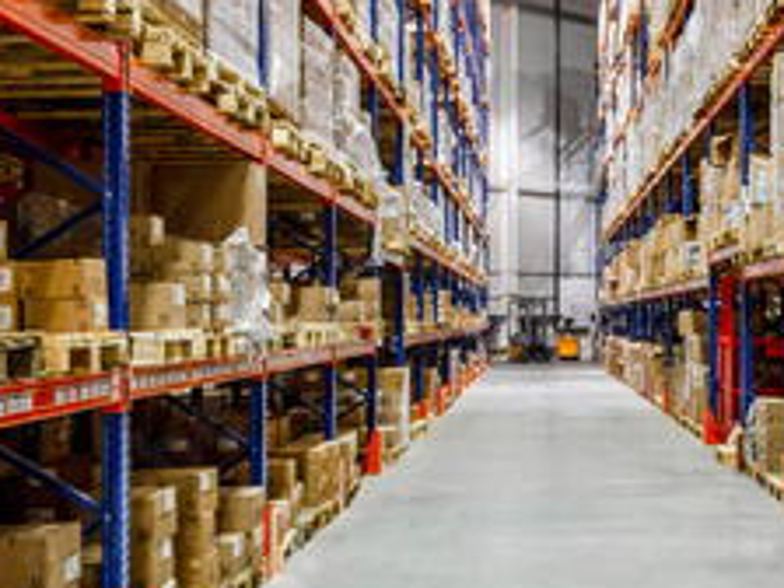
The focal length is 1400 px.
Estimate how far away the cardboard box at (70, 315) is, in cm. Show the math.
Opposite edges: (22, 317), (108, 313)
Real size ≈ 27.6 cm
Size in the image = √((108 - 22)² + (317 - 313)²) = 86 px
Depth = focal length · real size / size in the image = 1400 · 27.6 / 86 = 449.3 cm
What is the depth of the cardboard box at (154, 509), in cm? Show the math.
Opposite edges: (154, 479), (154, 540)
Real size ≈ 22.1 cm
Size in the image = 540 - 479 = 61 px
Depth = focal length · real size / size in the image = 1400 · 22.1 / 61 = 507.2 cm
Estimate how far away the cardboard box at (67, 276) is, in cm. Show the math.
Opposite edges: (19, 278), (105, 278)
Real size ≈ 27.8 cm
Size in the image = 105 - 19 = 86 px
Depth = focal length · real size / size in the image = 1400 · 27.8 / 86 = 452.6 cm
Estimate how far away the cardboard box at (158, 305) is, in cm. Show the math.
Opposite edges: (130, 308), (186, 308)
Real size ≈ 21.5 cm
Size in the image = 186 - 130 = 56 px
Depth = focal length · real size / size in the image = 1400 · 21.5 / 56 = 537.5 cm
